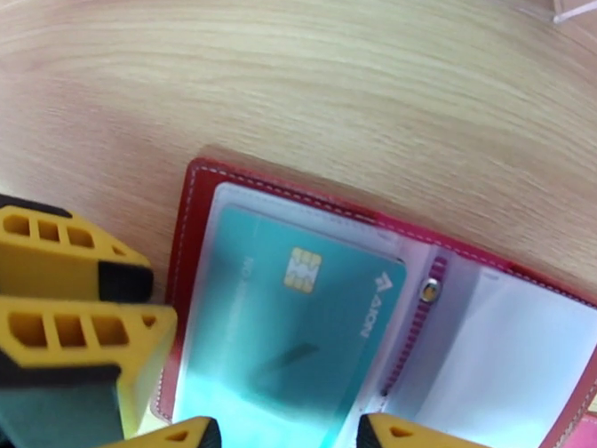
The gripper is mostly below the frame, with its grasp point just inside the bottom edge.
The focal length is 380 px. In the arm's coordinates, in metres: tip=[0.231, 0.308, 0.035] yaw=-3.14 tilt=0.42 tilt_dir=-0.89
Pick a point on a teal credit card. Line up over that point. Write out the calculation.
Teal credit card: pixel (292, 309)
Going straight down, the gripper lands at: (309, 396)
Offset right in the image ≈ -0.005 m
Offset up in the image ≈ 0.028 m
Image right, in the arm's axes = (cos(yaw), sin(yaw)) = (cos(-3.14), sin(-3.14)) = (-1.000, -0.002)
Image up, in the arm's axes = (-sin(yaw), cos(yaw)) = (0.002, -1.000)
Move = offset right × image right + offset up × image up = -0.005 × (-1.000, -0.002) + 0.028 × (0.002, -1.000) = (0.005, -0.028) m
Target = tip + move = (0.231, 0.308) + (0.005, -0.028) = (0.236, 0.280) m
Distance to move = √(0.005² + (-0.028)²) = 0.028 m
Already lined up (within 0.02 m)? 0.028 ≥ 0.02, so no
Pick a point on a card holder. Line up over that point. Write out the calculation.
Card holder: pixel (485, 352)
Going straight down, the gripper lands at: (309, 396)
Offset right in the image ≈ 0.054 m
Offset up in the image ≈ 0.015 m
Image right, in the arm's axes = (cos(yaw), sin(yaw)) = (cos(-3.14), sin(-3.14)) = (-1.000, -0.002)
Image up, in the arm's axes = (-sin(yaw), cos(yaw)) = (0.002, -1.000)
Move = offset right × image right + offset up × image up = 0.054 × (-1.000, -0.002) + 0.015 × (0.002, -1.000) = (-0.054, -0.015) m
Target = tip + move = (0.231, 0.308) + (-0.054, -0.015) = (0.177, 0.293) m
Distance to move = √((-0.054)² + (-0.015)²) = 0.056 m
Already lined up (within 0.02 m)? 0.056 ≥ 0.02, so no
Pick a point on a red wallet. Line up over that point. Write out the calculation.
Red wallet: pixel (206, 174)
Going straight down, the gripper lands at: (309, 396)
Offset right in the image ≈ -0.035 m
Offset up in the image ≈ 0.067 m
Image right, in the arm's axes = (cos(yaw), sin(yaw)) = (cos(-3.14), sin(-3.14)) = (-1.000, -0.002)
Image up, in the arm's axes = (-sin(yaw), cos(yaw)) = (0.002, -1.000)
Move = offset right × image right + offset up × image up = -0.035 × (-1.000, -0.002) + 0.067 × (0.002, -1.000) = (0.035, -0.067) m
Target = tip + move = (0.231, 0.308) + (0.035, -0.067) = (0.266, 0.241) m
Distance to move = √(0.035² + (-0.067)²) = 0.076 m
Already lined up (within 0.02 m)? 0.076 ≥ 0.02, so no
